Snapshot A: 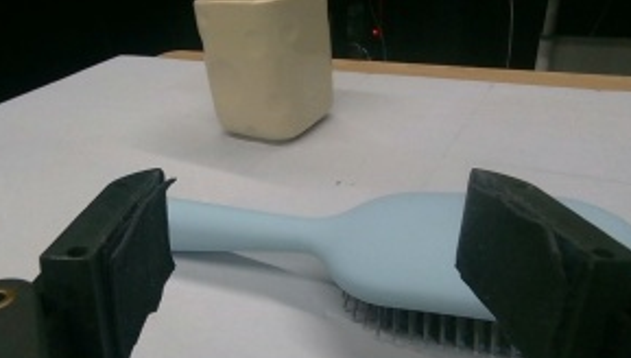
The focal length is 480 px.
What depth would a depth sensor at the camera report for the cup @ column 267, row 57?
33.0 centimetres
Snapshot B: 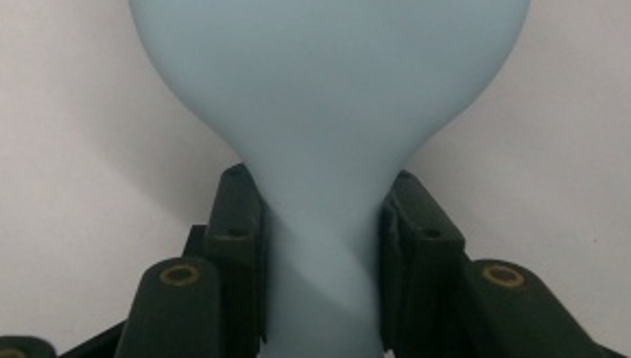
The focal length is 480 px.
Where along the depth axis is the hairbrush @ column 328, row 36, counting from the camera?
6.7 centimetres
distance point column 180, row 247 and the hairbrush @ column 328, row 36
7.4 centimetres
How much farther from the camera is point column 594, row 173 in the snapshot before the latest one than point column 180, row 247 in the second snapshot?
17.5 centimetres
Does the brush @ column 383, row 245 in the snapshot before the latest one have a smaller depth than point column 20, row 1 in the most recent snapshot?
nope
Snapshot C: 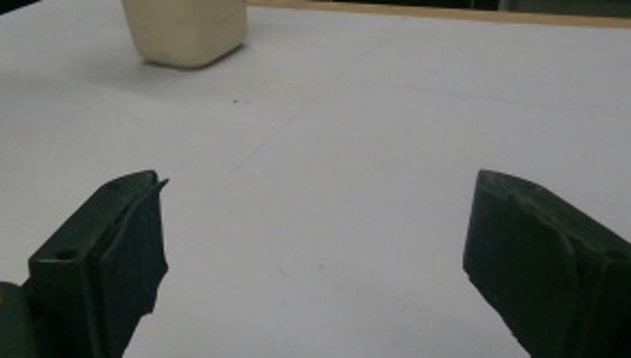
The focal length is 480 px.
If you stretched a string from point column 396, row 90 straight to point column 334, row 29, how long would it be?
14.1 centimetres
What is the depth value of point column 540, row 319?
8.5 centimetres
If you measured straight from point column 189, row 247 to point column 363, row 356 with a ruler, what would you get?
9.1 centimetres
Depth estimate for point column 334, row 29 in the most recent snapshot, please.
43.5 centimetres
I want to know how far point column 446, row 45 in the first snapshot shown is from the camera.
170.2 centimetres
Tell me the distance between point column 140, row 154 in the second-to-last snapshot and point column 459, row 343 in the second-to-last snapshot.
9.0 centimetres
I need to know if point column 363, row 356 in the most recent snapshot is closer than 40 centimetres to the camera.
yep
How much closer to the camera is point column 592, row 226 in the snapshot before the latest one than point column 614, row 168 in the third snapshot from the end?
16.8 centimetres
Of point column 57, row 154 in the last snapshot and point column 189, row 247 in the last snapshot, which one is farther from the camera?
point column 57, row 154 in the last snapshot
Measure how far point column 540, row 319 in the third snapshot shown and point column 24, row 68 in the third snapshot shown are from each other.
46.6 centimetres
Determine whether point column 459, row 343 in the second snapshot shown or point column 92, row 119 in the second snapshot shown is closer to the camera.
point column 459, row 343 in the second snapshot shown
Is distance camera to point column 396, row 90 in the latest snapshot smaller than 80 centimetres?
yep
